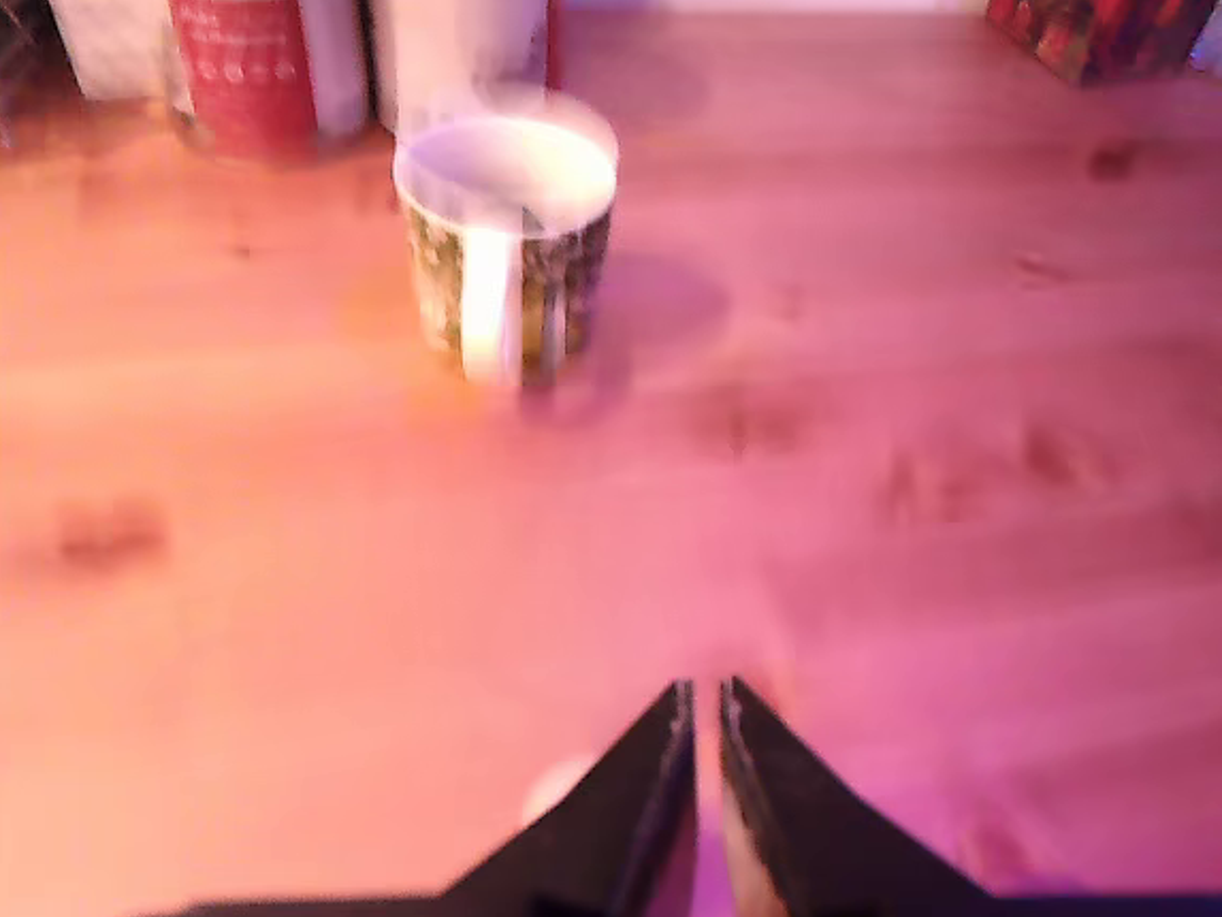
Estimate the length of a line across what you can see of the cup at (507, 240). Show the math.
Real size: about 7.6 cm
Edges: (411, 259), (608, 221)
Apparent size = sqrt((608 - 411)^2 + (259 - 221)^2) = 201 px
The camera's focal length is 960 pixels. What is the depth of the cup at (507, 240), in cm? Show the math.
Depth = focal length * real size / apparent size = 960 * 7.6 / 201 = 36.3 cm
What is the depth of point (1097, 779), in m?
0.314
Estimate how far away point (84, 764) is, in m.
0.278
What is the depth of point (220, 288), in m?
0.418
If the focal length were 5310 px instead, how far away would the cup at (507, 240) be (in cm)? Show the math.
Depth = focal length * real size / apparent size = 5310 * 7.6 / 201 = 200.8 cm
